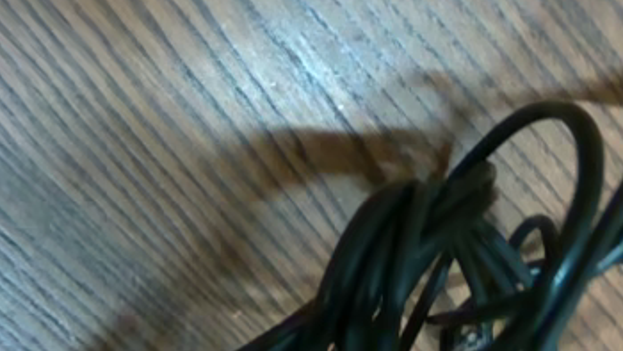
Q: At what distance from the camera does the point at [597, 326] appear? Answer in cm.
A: 19.9
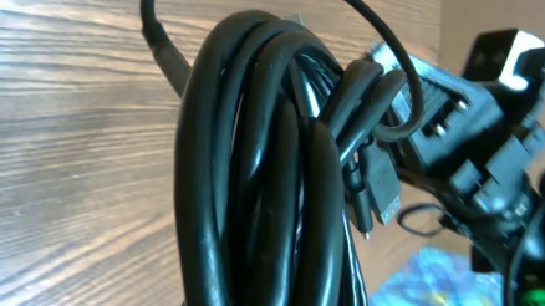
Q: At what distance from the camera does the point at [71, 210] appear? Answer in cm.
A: 28.1
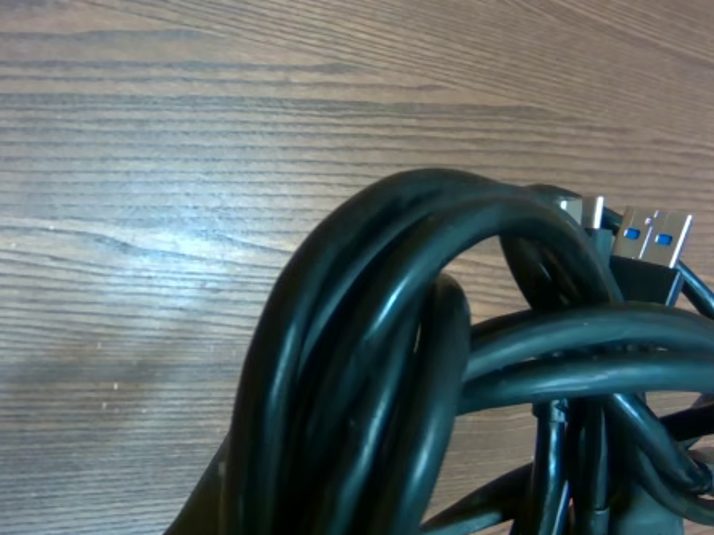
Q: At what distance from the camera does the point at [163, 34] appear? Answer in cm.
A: 28.8
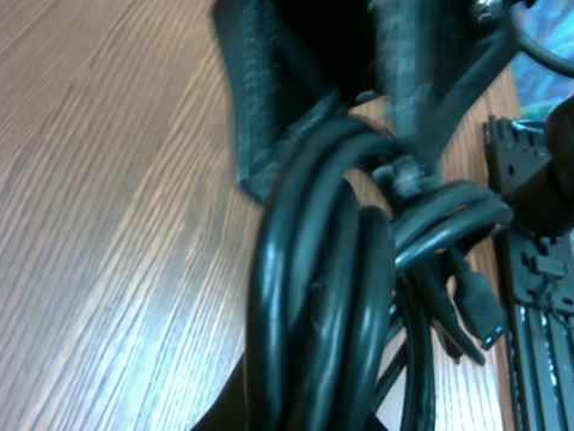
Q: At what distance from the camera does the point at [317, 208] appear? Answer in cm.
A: 7.5
